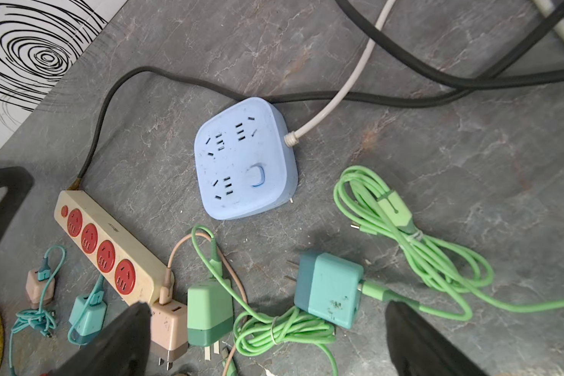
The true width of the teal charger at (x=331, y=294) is 48 mm.
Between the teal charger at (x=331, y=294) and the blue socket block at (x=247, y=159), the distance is 124 mm.
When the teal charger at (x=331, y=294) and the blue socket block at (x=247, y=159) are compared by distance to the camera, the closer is the teal charger.
